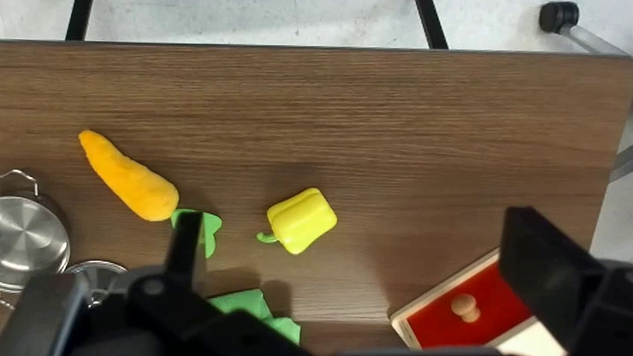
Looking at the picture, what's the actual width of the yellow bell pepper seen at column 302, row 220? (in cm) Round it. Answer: 5
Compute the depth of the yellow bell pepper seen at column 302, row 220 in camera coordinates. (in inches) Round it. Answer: 20
